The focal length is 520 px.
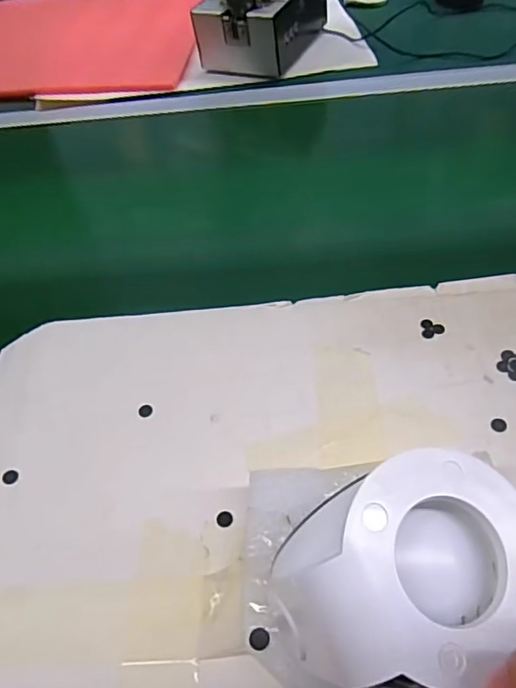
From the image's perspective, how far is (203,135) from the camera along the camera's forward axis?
1196mm

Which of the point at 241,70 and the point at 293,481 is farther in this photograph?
the point at 241,70

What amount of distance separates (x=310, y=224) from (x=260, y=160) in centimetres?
18.4

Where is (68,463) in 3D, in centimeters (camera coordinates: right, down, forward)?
(-13.5, 8.6, 37.7)

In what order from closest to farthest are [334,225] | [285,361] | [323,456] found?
1. [323,456]
2. [285,361]
3. [334,225]

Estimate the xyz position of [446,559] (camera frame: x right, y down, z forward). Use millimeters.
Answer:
(79, 90, 210)

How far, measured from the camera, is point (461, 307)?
42.1cm

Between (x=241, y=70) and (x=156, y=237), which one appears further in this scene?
(x=156, y=237)

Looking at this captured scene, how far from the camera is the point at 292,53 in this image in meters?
0.737

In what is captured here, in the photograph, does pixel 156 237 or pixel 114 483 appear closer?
pixel 114 483

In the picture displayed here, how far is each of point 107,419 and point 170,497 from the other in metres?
0.085

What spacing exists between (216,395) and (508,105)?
1.111 meters

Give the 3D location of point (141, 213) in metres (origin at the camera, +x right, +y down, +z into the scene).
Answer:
(-0.275, -0.311, 1.264)

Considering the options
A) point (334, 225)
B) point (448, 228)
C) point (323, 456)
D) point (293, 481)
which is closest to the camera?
point (293, 481)

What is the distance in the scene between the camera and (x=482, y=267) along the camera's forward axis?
1060 mm

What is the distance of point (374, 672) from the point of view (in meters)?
0.178

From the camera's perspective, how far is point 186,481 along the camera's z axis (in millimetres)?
357

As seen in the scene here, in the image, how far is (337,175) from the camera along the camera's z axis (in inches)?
45.61

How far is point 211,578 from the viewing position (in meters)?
0.311

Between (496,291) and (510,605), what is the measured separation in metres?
0.295

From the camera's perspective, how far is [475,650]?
178mm

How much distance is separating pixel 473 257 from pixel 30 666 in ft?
3.380

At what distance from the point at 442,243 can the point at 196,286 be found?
0.596 metres
